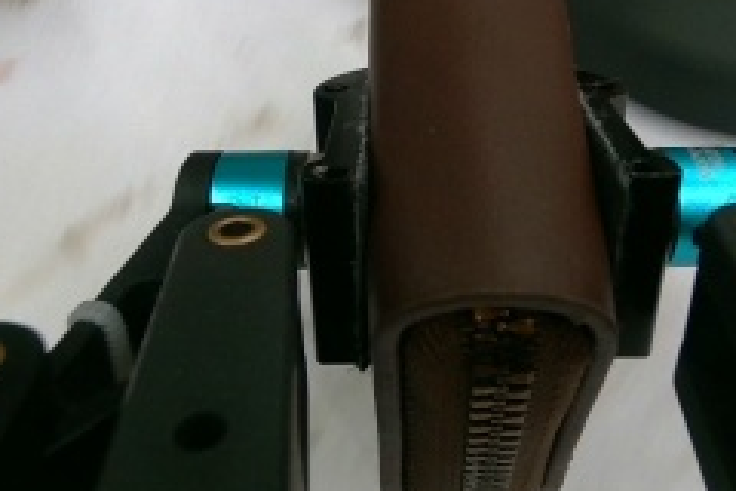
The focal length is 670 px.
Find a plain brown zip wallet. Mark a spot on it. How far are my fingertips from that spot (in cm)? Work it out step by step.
Where the fingertips would meet: at (462, 201), depth ≈ 11.2 cm
Plain brown zip wallet: at (483, 176), depth ≈ 8.0 cm
Ahead = object depth − fingertip depth = 8.0 − 11.2 = -3.2 cm
Right of the fingertips ≈ 0.0 cm
Down from the fingertips ≈ -0.5 cm
Total distance = √(ahead² + right² + down²) = √((-3.2)² + 0.0² + (-0.5)²) = 3.2 cm
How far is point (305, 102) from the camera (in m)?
0.227
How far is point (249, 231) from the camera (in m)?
0.077
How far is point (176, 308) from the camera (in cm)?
6.3
